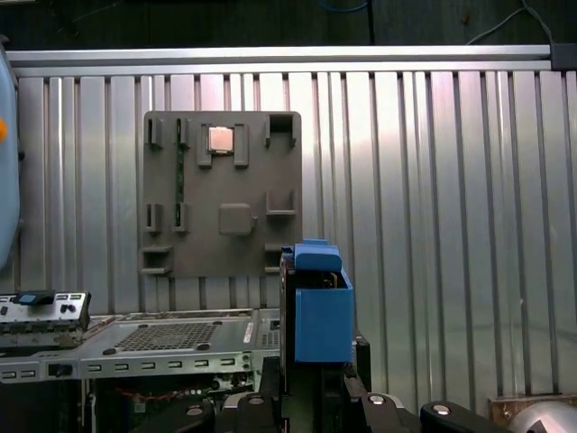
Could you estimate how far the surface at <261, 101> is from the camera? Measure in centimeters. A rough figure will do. 47
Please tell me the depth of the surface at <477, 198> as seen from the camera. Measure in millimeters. 482
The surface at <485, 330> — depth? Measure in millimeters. 478
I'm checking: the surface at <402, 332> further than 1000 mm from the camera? No.
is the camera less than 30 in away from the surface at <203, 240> Yes.
